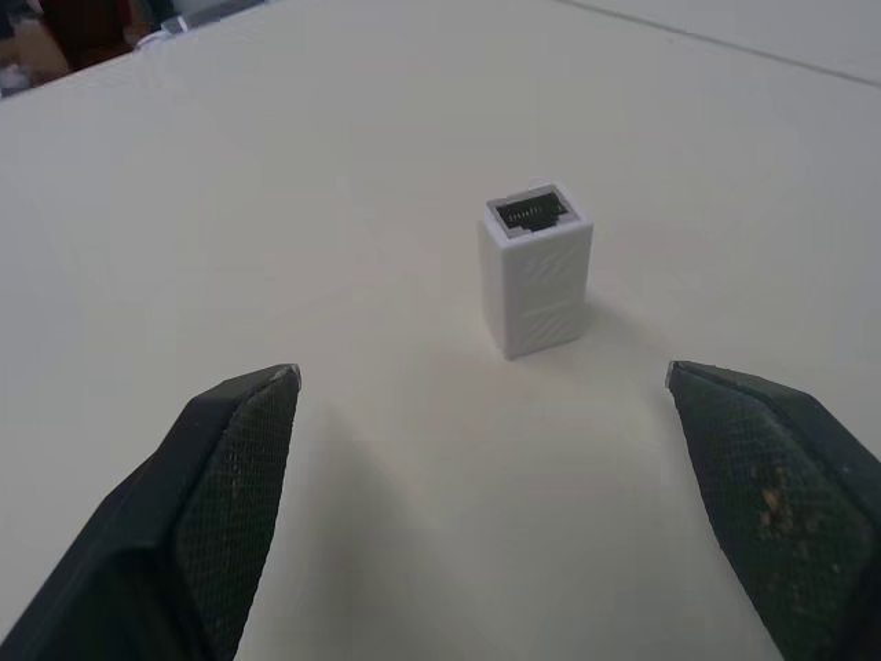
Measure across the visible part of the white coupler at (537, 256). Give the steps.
Real size ~ 3.8 cm
Opposite edges: (530, 189), (547, 347)
Size in pixels = sqrt((547 - 530)**2 + (347 - 189)**2) = 159 px
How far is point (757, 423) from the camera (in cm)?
7.2
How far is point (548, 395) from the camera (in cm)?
12.6
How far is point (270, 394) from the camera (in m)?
0.087
